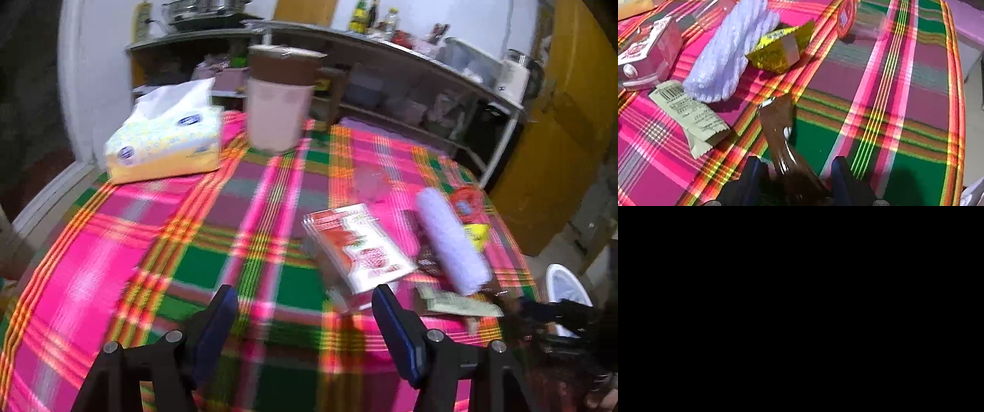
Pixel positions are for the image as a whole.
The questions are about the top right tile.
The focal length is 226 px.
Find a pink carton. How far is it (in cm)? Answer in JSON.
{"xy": [648, 53], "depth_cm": 15.6}
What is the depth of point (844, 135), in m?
0.141
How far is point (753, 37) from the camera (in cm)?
16.5
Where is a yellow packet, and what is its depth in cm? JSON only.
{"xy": [779, 48], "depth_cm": 15.3}
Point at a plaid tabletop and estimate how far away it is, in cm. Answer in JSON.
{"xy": [888, 88], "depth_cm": 16.2}
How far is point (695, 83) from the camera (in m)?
0.133
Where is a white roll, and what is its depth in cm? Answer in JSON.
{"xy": [730, 48], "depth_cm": 14.5}
